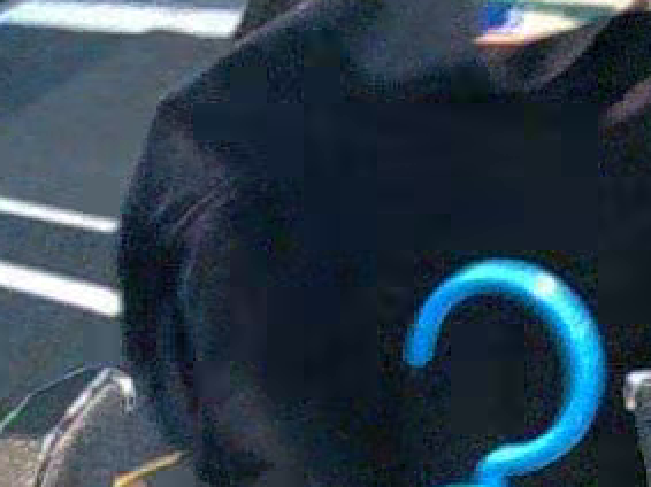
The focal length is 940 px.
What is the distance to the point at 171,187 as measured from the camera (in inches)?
16.04

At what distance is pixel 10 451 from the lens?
86mm

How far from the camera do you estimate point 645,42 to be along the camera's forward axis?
14.71 inches

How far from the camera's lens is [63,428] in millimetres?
89

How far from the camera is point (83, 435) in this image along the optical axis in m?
0.091

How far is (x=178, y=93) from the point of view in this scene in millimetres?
401
